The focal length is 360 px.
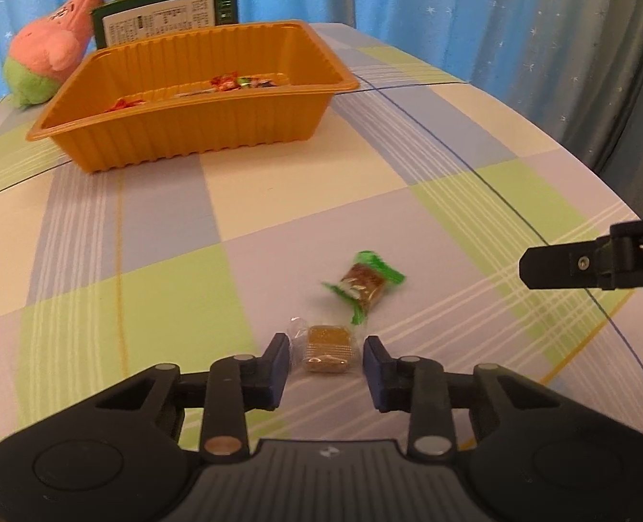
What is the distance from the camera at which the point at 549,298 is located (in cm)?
20.1

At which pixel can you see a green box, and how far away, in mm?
[164, 17], 360 mm

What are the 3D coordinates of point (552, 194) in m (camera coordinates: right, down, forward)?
(0.212, -0.061, 0.278)

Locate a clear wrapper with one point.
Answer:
[328,354]

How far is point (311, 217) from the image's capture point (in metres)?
0.241

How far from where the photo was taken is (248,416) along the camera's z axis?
0.152m

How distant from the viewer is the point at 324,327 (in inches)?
6.67

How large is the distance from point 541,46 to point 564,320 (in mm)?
995

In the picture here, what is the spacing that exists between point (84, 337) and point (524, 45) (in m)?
1.151

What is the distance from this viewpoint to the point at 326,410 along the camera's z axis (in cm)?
15.6

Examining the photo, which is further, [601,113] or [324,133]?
[601,113]

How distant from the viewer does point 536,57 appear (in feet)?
2.591

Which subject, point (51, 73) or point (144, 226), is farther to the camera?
point (51, 73)

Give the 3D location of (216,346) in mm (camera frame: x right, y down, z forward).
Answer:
(-54, 43, 175)

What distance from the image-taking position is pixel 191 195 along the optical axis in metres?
0.252

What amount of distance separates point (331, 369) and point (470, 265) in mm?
117

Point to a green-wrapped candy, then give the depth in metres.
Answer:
(366, 283), 0.196 metres

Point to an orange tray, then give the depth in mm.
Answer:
[193,125], 254 mm

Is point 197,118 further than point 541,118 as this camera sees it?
No

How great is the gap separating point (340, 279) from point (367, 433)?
8.9 centimetres

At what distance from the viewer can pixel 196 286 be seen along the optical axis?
19.9cm
